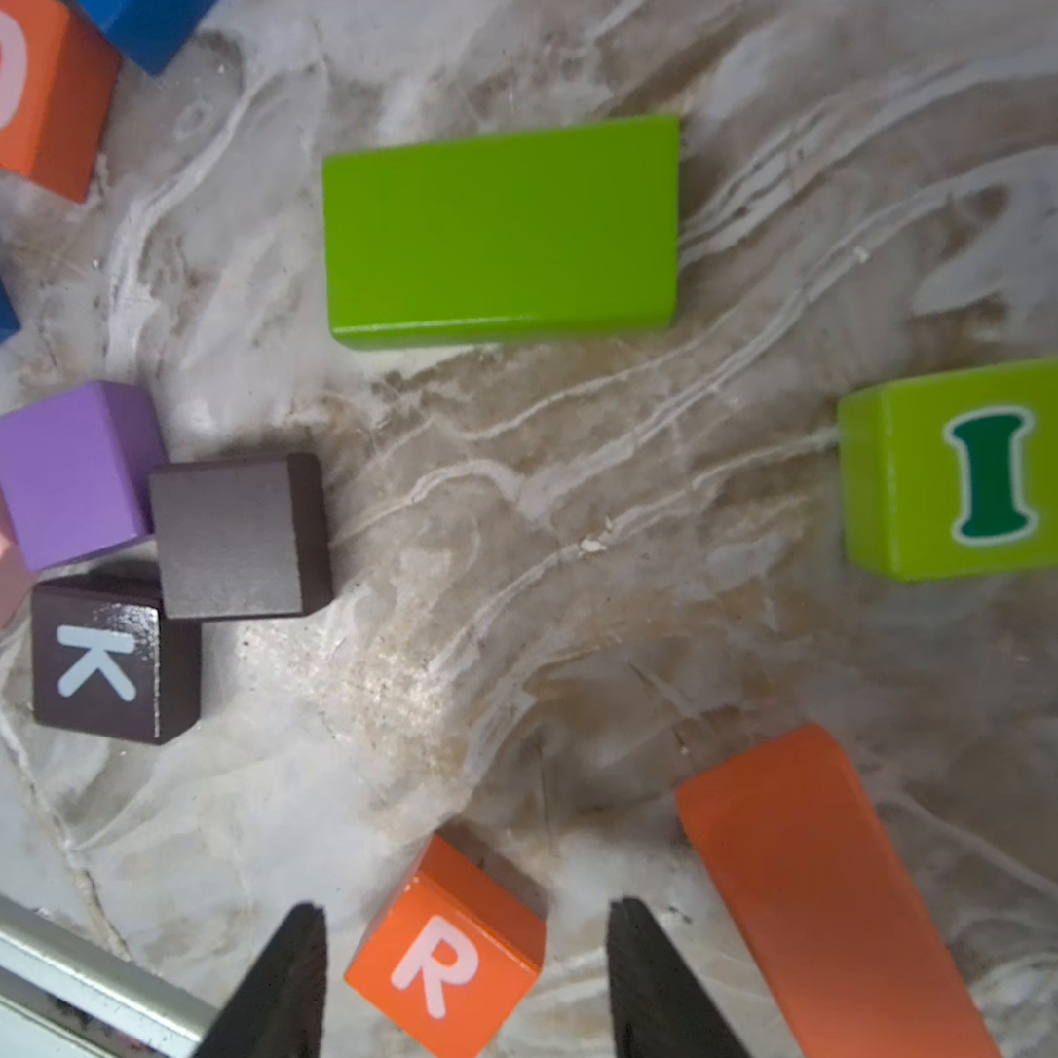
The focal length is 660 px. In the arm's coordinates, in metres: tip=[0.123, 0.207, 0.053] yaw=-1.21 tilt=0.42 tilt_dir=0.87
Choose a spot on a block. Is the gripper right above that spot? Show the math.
Block: at (972, 476)
Where the gripper would land: (517, 804)
Offset right in the image ≈ 0.070 m
Offset up in the image ≈ 0.063 m
Image right, in the arm's axes = (cos(yaw), sin(yaw)) = (cos(-1.21), sin(-1.21)) = (0.353, -0.936)
Image up, in the arm's axes = (-sin(yaw), cos(yaw)) = (0.936, 0.353)
Move = offset right × image right + offset up × image up = 0.070 × (0.353, -0.936) + 0.063 × (0.936, 0.353) = (0.084, -0.043) m
New position = tip + move = (0.123, 0.207) + (0.084, -0.043) = (0.207, 0.164) m
Distance to move = √(0.084² + (-0.043)²) = 0.094 m
Lined up (within 0.02 m)? 0.094 ≥ 0.02, so no
